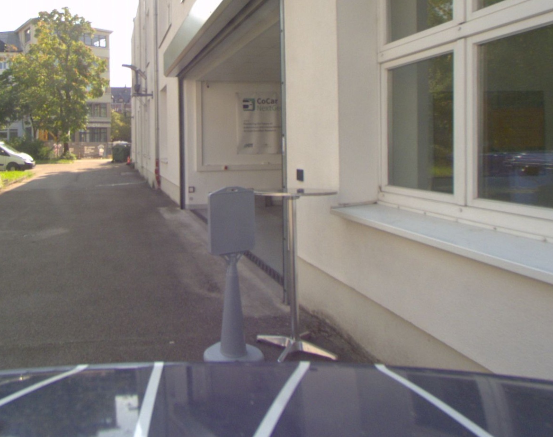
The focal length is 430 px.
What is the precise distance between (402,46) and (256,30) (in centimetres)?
269

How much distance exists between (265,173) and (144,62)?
10604 mm

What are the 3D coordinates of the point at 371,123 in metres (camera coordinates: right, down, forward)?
(0.66, -0.71, 3.38)

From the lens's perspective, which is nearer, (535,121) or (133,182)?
(535,121)

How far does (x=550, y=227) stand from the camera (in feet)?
16.8

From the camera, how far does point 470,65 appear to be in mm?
2586

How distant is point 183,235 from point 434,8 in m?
5.37

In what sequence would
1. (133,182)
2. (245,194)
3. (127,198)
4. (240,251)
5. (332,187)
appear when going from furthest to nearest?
(133,182) → (127,198) → (245,194) → (332,187) → (240,251)

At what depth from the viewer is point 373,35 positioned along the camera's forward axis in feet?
10.8

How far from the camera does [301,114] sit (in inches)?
151

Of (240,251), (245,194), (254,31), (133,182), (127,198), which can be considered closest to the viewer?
(240,251)

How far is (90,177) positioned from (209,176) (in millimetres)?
12221

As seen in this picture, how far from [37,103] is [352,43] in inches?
1508

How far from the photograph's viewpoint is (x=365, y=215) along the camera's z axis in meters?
3.48

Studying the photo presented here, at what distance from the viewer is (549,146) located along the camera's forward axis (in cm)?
500

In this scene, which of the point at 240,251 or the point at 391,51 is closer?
the point at 240,251

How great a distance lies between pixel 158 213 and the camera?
1021 centimetres

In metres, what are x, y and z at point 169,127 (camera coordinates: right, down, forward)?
(-2.99, -2.51, 11.63)

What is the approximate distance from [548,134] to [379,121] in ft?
8.08

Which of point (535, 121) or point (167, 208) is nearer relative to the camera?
point (535, 121)

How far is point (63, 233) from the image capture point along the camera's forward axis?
7974 mm

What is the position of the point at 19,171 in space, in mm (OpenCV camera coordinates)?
(-13792, -2270, 20652)

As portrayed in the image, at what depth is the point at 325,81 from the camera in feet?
10.9
